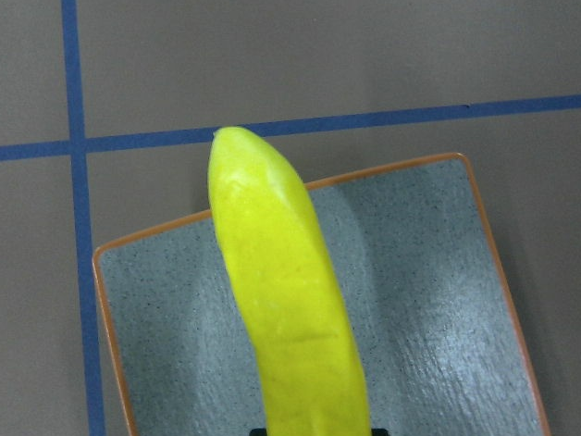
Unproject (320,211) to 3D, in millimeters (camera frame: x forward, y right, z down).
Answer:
(240, 17, -4)

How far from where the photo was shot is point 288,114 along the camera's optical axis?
0.982ft

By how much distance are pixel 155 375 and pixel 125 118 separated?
17.0 centimetres

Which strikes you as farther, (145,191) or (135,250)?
(145,191)

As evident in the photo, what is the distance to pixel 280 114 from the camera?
0.30 metres

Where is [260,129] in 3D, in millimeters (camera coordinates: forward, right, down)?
(297, -21, -61)

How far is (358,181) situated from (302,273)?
3.61 inches

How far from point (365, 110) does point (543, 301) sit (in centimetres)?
18.2

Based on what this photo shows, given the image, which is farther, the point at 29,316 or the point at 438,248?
the point at 29,316

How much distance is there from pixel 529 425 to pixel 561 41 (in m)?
0.27

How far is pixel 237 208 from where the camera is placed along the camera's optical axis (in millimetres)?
176

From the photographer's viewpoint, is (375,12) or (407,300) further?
(375,12)

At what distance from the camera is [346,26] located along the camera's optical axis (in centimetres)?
30.7

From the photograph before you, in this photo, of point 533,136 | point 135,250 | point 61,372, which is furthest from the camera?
point 533,136

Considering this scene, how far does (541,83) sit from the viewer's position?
31.2 cm

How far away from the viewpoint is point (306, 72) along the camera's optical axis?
30.3 centimetres

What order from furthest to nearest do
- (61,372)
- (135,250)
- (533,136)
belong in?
(533,136) → (61,372) → (135,250)

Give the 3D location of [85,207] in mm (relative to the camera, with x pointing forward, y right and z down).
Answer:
(287, -137, -7)

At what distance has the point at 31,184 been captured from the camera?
0.937 feet

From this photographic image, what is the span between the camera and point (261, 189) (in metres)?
0.17

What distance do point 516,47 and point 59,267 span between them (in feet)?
1.17

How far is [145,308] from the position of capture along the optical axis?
23.0 cm

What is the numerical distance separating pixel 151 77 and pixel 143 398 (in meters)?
0.21
